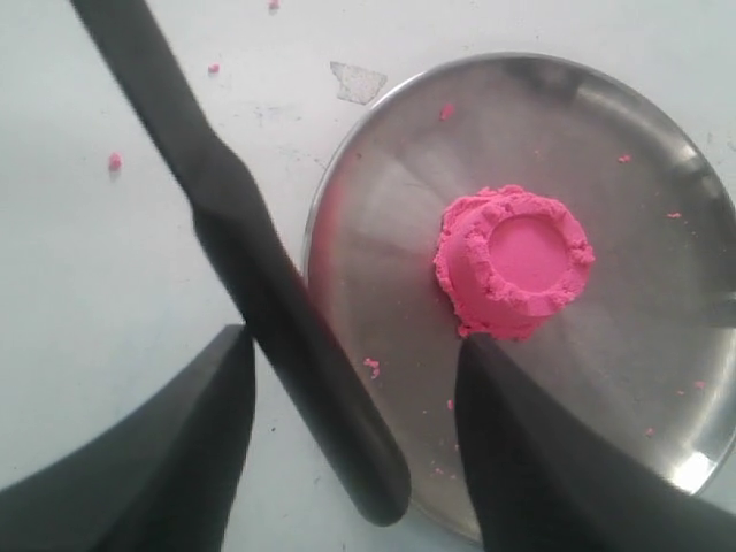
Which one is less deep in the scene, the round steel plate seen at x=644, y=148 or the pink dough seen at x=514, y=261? pink dough
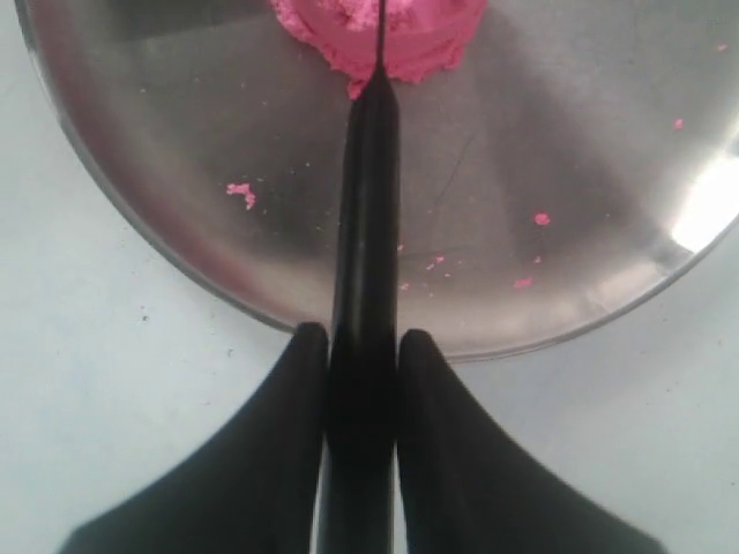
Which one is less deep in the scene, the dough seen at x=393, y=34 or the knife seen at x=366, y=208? knife
